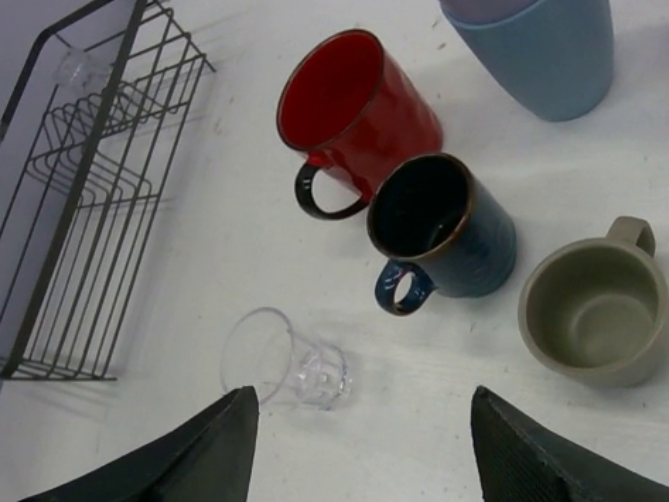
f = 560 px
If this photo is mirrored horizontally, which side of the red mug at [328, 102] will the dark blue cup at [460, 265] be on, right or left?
left

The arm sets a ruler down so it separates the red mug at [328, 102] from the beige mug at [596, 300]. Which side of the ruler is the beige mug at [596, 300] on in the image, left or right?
right

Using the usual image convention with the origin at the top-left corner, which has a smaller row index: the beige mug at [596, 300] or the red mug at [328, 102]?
the red mug

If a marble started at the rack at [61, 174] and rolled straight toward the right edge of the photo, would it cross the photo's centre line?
yes

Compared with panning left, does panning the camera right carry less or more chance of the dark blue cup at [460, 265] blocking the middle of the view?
more

